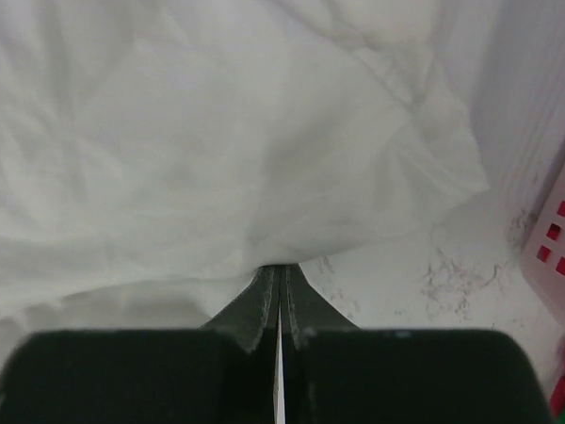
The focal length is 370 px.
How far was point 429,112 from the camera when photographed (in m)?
0.15

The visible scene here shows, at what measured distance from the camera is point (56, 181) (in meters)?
0.14

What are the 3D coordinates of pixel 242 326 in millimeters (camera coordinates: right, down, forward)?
(-8, 24, 78)

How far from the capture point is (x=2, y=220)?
136 millimetres

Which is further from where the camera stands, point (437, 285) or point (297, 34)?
point (437, 285)

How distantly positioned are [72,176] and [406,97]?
0.433 feet

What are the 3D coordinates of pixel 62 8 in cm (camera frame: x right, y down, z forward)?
(-7.3, -6.8, 12.2)

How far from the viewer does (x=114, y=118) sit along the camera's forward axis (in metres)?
0.13

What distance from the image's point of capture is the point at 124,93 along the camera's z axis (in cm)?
13.1

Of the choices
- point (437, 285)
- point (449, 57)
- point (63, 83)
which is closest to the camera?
point (63, 83)

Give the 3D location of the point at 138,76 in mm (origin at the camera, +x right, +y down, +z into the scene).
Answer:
(-51, -48, 130)

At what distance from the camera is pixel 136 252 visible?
0.475 ft

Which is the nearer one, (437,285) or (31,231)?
(31,231)

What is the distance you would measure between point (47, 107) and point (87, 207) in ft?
0.12

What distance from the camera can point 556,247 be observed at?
152mm

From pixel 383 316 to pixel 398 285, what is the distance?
0.02 meters

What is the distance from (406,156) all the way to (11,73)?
14.8 cm

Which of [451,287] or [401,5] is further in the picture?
[451,287]

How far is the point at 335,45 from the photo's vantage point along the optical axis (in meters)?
0.14

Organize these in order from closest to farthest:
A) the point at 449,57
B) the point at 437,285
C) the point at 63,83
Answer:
1. the point at 63,83
2. the point at 449,57
3. the point at 437,285

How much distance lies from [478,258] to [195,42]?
16.1 cm

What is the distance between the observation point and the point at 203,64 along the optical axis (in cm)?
13.2
